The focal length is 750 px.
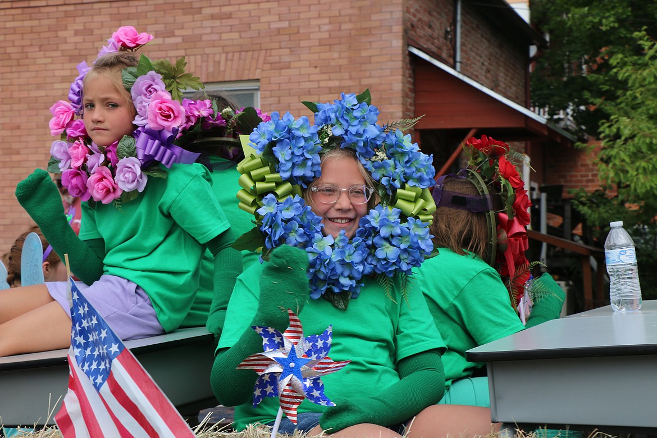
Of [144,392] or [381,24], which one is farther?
[381,24]

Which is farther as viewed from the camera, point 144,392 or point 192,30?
point 192,30

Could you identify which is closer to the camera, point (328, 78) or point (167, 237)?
point (167, 237)

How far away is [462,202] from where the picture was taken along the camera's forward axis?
3.31 meters

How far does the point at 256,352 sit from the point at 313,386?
322mm

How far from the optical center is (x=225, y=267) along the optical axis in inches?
126

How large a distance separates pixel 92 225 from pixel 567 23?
9.75 meters

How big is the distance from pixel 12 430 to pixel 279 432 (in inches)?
71.1

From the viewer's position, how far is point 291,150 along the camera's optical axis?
2.52 metres

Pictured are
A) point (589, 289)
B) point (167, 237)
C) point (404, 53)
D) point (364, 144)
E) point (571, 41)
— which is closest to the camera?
point (364, 144)

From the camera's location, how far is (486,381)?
2.92 m

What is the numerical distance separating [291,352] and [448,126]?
7045 millimetres

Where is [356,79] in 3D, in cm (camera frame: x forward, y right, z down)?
(837, 31, -156)

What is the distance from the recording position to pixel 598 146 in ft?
31.2

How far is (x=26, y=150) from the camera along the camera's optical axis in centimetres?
941

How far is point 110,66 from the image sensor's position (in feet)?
11.2

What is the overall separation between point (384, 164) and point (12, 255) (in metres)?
3.27

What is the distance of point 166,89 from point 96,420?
1.88 metres

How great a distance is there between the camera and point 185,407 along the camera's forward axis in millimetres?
3236

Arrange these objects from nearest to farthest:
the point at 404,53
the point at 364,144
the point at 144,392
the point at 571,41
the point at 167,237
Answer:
the point at 144,392
the point at 364,144
the point at 167,237
the point at 404,53
the point at 571,41

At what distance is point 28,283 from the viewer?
13.0 ft

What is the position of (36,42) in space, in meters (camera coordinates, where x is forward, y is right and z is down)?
(9.34, -3.64, -2.20)

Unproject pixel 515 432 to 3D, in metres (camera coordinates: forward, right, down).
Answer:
(2.17, 0.54, 0.62)
